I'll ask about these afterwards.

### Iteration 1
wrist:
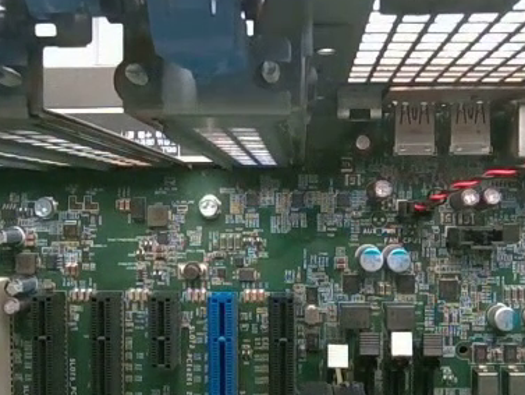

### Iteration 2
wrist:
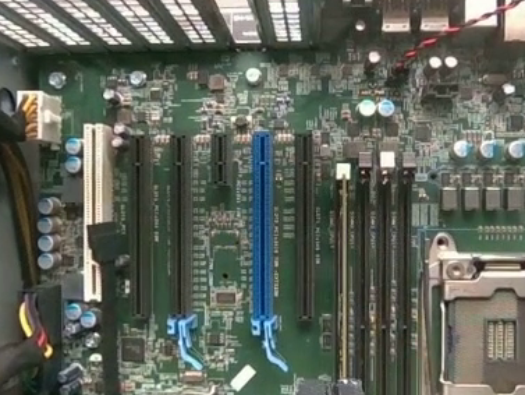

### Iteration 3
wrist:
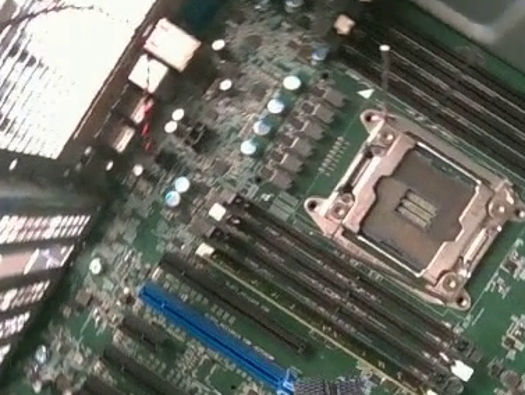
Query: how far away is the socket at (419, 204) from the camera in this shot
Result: about 0.291 metres
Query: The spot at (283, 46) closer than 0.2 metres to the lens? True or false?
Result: false
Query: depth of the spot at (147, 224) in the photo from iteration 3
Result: about 0.308 metres
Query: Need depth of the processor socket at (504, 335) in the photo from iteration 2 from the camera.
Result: about 0.261 metres
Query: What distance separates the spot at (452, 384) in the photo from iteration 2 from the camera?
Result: about 0.260 metres
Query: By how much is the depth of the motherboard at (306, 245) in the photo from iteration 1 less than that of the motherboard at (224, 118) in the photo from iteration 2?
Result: 0.086 metres
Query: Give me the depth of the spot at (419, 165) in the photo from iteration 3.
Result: about 0.290 metres
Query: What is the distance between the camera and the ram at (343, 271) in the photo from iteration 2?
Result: about 0.269 metres
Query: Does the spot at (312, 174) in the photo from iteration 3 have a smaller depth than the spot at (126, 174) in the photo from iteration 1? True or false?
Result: false
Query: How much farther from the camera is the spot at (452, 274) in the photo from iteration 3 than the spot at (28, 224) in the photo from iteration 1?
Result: 0.083 metres
